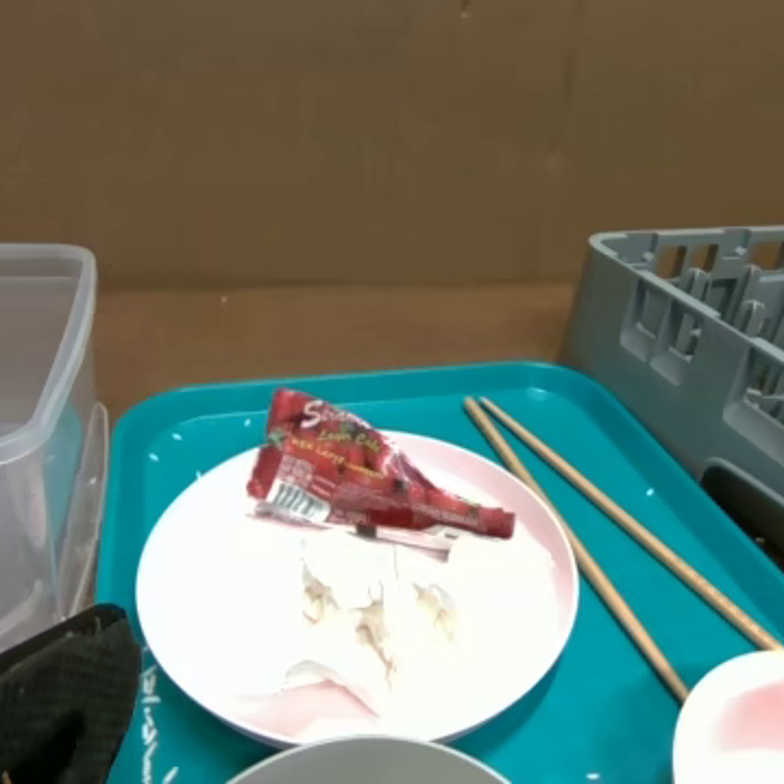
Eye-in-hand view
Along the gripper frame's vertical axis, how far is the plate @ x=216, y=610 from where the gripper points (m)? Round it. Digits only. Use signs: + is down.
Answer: 0.13
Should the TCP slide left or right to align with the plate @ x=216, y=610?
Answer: left
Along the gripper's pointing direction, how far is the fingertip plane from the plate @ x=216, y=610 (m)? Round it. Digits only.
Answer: 0.14
